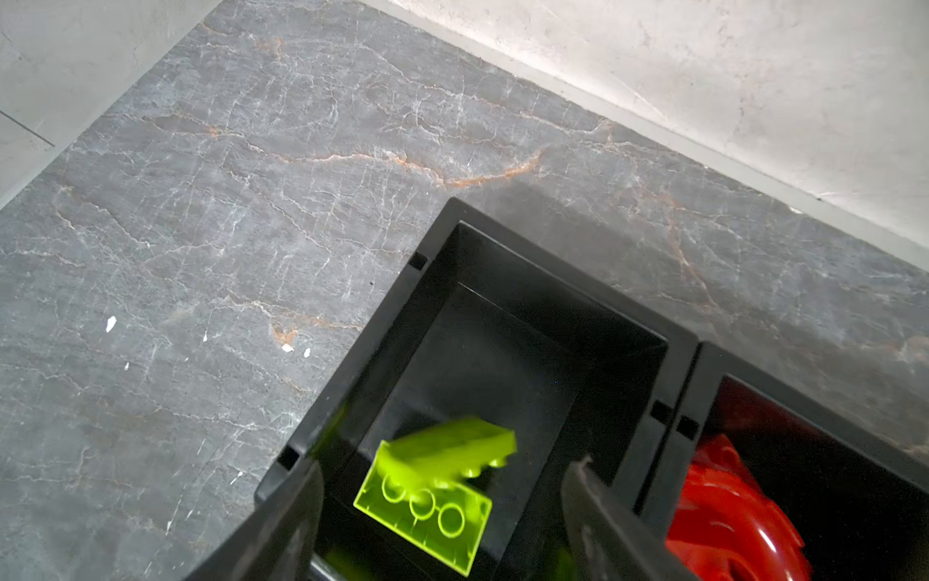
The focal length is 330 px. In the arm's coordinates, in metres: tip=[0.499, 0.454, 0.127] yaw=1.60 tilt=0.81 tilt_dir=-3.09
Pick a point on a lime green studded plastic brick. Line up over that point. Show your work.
Lime green studded plastic brick: pixel (448, 446)
Where the gripper would land: (445, 449)
Offset right in the picture ≈ 0.002 m
Offset up in the picture ≈ 0.001 m
Picture right, in the arm's axes = (cos(yaw), sin(yaw)) = (cos(1.60), sin(1.60)) = (-0.029, 1.000)
Picture up, in the arm's axes = (-sin(yaw), cos(yaw)) = (-1.000, -0.029)
Move = offset right × picture right + offset up × picture up = 0.002 × (-0.029, 1.000) + 0.001 × (-1.000, -0.029) = (-0.001, 0.002) m
Goal = tip + move = (0.499, 0.454) + (-0.001, 0.002) = (0.498, 0.456) m
Distance to move = √((-0.001)² + 0.002²) = 0.002 m
Lined up to begin with (within 0.02 m)? 0.002 < 0.02, so yes
